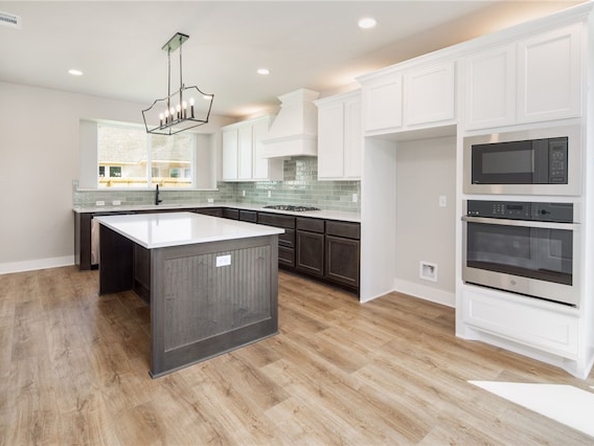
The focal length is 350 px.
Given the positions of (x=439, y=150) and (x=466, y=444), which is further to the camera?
(x=439, y=150)

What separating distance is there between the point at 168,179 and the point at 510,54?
563cm

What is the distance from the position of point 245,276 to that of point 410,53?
9.54 feet

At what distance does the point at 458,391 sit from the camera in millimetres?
2186

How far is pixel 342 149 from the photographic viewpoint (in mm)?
4271

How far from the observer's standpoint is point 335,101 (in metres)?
4.30

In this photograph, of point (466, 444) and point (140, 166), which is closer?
point (466, 444)

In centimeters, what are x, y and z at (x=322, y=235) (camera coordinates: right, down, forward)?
(31, 15, 432)

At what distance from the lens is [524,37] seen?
8.20 ft

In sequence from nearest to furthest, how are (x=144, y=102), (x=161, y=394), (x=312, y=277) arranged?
(x=161, y=394), (x=312, y=277), (x=144, y=102)

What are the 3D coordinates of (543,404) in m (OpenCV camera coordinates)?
(1.44, 1.06, 2.07)

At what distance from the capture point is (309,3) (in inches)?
107

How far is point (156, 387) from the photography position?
7.07ft

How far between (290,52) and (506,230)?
8.79ft

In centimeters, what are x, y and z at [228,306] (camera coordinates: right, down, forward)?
(-52, 63, 264)

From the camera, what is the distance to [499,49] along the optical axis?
2.62 m

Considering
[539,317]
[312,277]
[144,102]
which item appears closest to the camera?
[539,317]

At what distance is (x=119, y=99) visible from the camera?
18.3 ft

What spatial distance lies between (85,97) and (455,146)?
529 centimetres

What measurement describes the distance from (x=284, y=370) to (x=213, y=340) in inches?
22.7

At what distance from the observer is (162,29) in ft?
10.3

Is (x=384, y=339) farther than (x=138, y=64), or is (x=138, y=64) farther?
(x=138, y=64)

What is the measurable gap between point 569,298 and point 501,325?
497 mm
